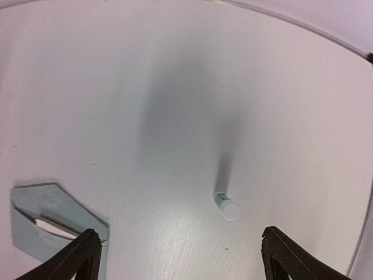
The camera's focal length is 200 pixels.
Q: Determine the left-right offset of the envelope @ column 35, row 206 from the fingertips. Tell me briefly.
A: About 26.7 cm left, I think.
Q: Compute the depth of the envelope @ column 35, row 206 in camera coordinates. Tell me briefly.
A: Looks like 28.5 cm.
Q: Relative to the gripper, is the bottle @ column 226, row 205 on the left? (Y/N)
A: N.
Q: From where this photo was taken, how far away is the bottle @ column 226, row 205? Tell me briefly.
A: Roughly 21.4 cm from the viewpoint.
